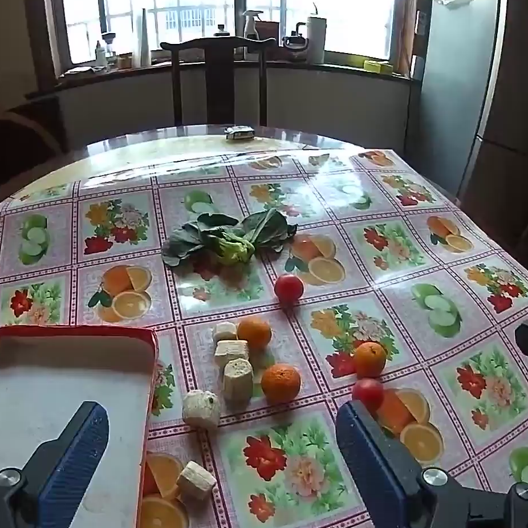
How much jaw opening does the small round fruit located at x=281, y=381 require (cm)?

3.6

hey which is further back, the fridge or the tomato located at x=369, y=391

fridge

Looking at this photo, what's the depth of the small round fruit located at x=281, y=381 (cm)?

30.4

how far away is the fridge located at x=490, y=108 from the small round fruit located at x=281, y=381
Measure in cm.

147.4

